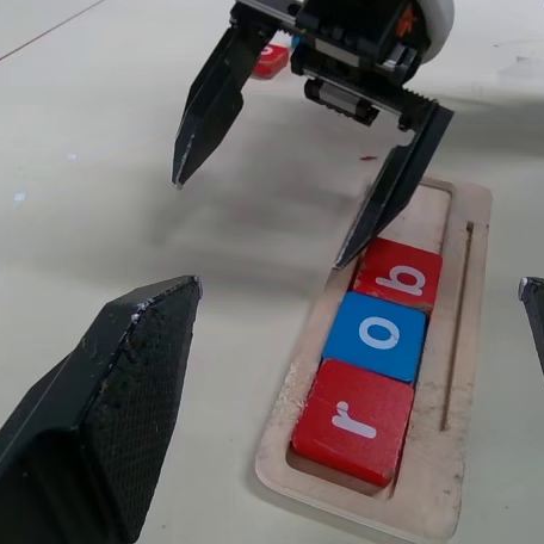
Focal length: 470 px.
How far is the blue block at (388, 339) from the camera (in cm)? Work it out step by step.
Actual size ≈ 3.2 cm
Endpoints: (333, 324), (421, 348)
Size in pixels = √((421 - 333)² + (348 - 324)²) = 91 px
Distance from the camera = focal length · actual size / size in pixels = 470 · 3.2 / 91 = 16.5 cm
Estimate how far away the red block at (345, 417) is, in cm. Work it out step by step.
Actual size ≈ 3.1 cm
Endpoints: (307, 402), (404, 440)
Size in pixels = √((404 - 307)² + (440 - 402)²) = 104 px
Distance from the camera = focal length · actual size / size in pixels = 470 · 3.1 / 104 = 14.0 cm
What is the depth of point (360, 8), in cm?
17.1
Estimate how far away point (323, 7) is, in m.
0.174
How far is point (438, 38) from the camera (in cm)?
19.3
